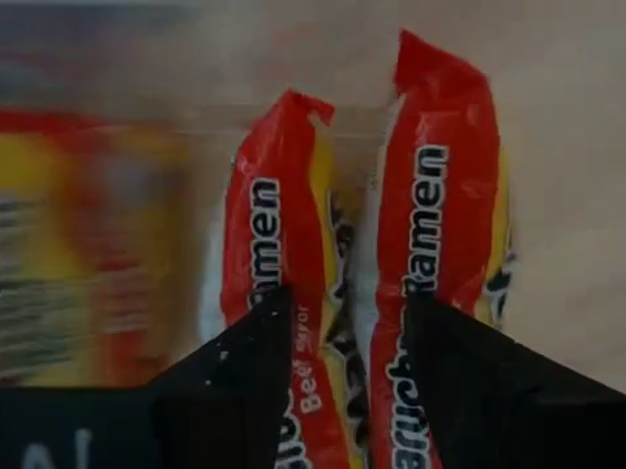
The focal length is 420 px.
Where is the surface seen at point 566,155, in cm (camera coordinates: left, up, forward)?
(-11.1, 3.4, 18.2)

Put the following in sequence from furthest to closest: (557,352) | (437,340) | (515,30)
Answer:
(557,352) → (515,30) → (437,340)

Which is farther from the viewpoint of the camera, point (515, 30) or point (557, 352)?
point (557, 352)

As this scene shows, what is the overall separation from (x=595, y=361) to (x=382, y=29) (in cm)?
18.5

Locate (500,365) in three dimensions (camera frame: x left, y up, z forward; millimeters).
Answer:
(-30, -21, 66)

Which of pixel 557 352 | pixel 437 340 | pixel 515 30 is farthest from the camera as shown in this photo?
pixel 557 352

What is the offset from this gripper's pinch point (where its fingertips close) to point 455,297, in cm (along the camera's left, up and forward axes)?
(-2.6, 0.4, 0.0)

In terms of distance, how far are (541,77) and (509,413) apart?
16.3cm

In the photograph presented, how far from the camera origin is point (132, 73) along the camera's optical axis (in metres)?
0.191

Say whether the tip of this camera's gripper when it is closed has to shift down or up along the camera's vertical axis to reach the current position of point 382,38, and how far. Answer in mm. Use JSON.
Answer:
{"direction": "up", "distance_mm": 103}

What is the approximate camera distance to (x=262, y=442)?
72 millimetres

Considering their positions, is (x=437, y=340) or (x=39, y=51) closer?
(x=437, y=340)

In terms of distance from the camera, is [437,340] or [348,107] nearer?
[437,340]

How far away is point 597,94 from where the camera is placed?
176mm

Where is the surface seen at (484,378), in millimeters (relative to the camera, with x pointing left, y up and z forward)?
(-27, -23, 66)

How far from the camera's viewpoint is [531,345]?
0.202 metres

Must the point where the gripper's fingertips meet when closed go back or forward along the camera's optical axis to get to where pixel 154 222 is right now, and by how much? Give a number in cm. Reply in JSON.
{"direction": "forward", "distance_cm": 8.3}

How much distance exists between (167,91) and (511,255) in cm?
17.4

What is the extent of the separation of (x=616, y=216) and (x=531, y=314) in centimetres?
5.7

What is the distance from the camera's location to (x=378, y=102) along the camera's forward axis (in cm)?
18.3

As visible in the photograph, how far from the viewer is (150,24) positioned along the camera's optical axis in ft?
0.611

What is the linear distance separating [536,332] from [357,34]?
0.160 meters

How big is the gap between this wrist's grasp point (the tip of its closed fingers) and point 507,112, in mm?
125

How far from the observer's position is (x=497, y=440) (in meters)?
0.063

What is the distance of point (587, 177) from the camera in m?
0.183

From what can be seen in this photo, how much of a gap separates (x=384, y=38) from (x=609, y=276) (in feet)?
0.488

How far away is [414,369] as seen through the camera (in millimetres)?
97
